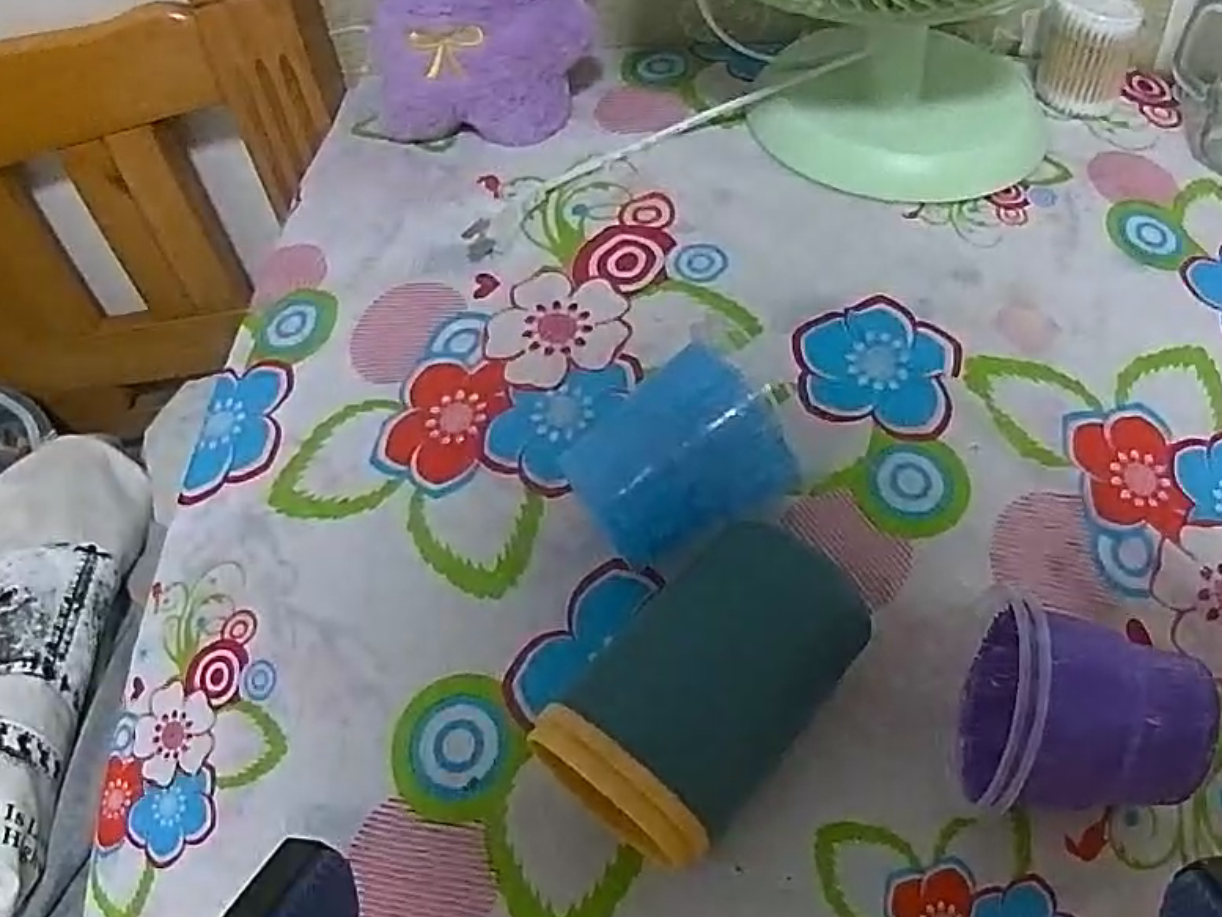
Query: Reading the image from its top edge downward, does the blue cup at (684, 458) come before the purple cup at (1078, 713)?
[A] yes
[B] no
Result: A
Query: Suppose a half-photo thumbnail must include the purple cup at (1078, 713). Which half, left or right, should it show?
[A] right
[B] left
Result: A
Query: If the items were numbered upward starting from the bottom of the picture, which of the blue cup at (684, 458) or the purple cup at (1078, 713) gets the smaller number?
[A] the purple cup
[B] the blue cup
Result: A
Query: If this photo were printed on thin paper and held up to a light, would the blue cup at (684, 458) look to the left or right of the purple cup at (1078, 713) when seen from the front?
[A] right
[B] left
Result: B
